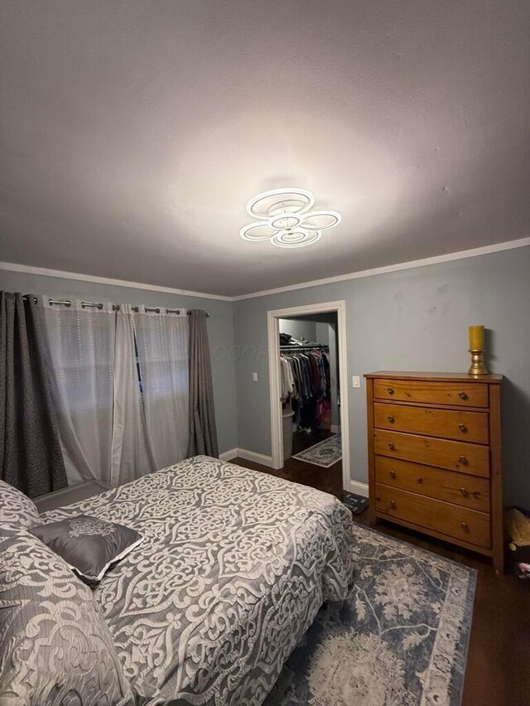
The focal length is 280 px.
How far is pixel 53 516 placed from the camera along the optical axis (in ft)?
5.22

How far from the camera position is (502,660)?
1356 mm

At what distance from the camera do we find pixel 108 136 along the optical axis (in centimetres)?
93

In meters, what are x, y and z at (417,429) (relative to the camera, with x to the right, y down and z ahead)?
(1.19, 0.60, 2.16)

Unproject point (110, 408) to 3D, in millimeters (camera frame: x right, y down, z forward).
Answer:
(-1517, 549, 2723)

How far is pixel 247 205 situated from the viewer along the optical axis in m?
1.29

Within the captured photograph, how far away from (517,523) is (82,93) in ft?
10.8

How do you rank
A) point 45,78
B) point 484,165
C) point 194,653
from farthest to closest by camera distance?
point 484,165, point 194,653, point 45,78

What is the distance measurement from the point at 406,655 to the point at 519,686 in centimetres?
46

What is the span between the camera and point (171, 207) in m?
1.41

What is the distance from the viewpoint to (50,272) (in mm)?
2402

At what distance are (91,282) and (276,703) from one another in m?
3.15

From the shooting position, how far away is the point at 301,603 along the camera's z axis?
127cm

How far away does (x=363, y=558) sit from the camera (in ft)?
6.67

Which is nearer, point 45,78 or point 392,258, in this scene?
point 45,78

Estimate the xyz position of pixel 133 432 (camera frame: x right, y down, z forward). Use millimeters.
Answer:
(-1362, 829, 2877)

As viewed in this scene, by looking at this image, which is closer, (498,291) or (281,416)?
(498,291)

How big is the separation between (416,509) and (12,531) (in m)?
2.49

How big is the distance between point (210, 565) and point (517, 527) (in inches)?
87.4

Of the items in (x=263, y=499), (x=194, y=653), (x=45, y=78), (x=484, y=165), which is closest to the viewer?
(x=45, y=78)

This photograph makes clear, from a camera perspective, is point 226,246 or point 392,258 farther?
point 392,258

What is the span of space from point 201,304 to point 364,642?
3325mm

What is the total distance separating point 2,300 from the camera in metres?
2.11
